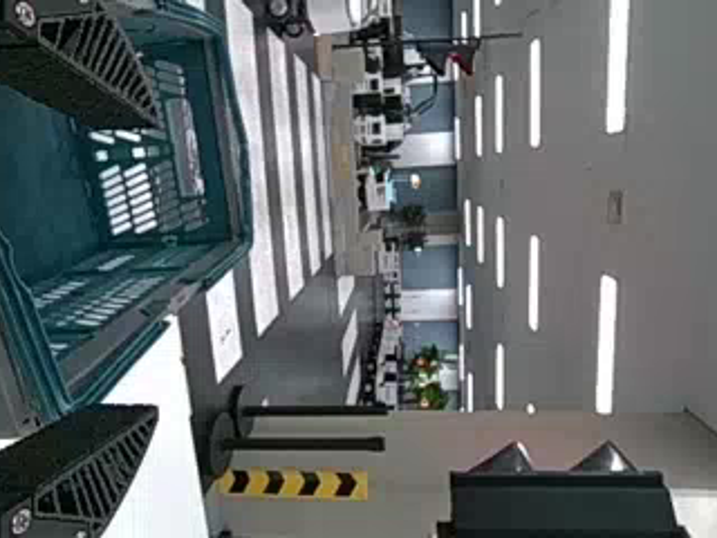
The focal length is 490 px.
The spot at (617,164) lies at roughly 3.87m from the camera.
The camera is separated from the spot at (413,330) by 12.94m.
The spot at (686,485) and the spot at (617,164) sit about 2.44m from each other.
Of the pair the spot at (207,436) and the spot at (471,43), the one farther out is the spot at (471,43).
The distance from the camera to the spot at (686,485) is 2.33m.
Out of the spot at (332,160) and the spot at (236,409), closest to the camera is the spot at (236,409).
